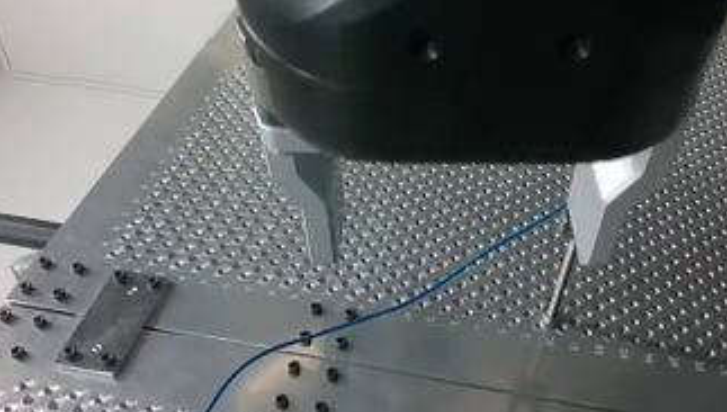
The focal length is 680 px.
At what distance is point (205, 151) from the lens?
2.415 feet

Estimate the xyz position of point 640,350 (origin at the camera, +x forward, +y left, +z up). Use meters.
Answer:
(0.549, -0.228, -0.119)

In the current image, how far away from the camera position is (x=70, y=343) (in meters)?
0.553

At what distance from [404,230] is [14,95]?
5.680 ft

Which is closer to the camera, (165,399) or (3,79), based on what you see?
(165,399)

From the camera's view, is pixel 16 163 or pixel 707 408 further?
pixel 16 163

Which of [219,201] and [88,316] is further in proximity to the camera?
[219,201]

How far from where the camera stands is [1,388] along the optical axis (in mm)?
529

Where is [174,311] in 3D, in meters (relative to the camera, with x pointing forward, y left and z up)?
(0.581, 0.157, -0.088)

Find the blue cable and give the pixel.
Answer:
(419, 296)

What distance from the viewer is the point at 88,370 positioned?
53.5 cm

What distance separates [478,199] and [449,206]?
3.2 centimetres

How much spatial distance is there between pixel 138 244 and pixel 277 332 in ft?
0.550

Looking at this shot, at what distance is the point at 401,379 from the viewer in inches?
20.90

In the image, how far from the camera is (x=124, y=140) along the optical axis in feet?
6.101

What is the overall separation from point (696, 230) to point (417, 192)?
10.85 inches

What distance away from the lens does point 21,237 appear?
0.694 metres

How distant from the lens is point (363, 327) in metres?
0.568
